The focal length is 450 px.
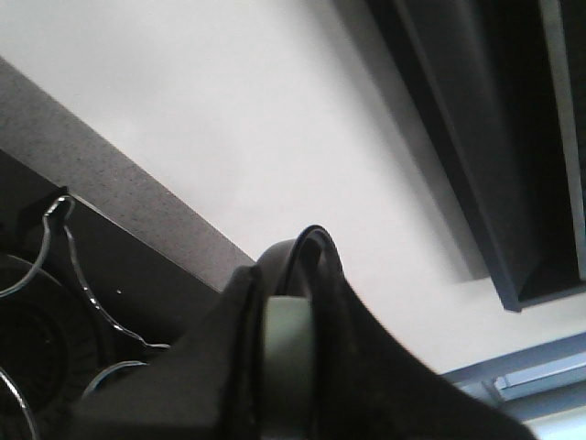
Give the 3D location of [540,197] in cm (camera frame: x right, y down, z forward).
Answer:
(32.2, -0.3, 59.1)

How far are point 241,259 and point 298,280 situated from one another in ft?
1.75

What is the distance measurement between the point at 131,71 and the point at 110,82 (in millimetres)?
26

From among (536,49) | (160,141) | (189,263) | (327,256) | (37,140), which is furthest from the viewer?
(189,263)

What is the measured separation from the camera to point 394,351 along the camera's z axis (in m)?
0.08

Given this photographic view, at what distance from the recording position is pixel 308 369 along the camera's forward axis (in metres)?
0.10

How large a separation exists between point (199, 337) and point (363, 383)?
0.105ft

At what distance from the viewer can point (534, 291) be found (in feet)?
2.30

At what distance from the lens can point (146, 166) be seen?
530mm

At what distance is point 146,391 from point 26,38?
0.43 metres

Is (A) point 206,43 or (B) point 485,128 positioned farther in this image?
(B) point 485,128

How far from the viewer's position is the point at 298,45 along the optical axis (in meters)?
0.43

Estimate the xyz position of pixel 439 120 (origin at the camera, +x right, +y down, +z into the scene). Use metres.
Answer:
(0.138, -0.075, 0.427)

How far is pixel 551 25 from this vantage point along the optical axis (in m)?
0.39

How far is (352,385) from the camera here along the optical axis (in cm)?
7.2

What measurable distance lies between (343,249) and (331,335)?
609mm

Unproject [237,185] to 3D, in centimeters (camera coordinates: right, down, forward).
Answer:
(-7.1, -1.8, 56.7)

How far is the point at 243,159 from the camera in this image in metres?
0.53

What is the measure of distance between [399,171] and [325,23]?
228 millimetres

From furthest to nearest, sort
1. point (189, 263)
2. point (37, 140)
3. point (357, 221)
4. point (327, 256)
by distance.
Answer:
point (357, 221), point (189, 263), point (37, 140), point (327, 256)

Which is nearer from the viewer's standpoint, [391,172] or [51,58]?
[51,58]

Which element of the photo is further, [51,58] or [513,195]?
[513,195]

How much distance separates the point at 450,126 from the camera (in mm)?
430
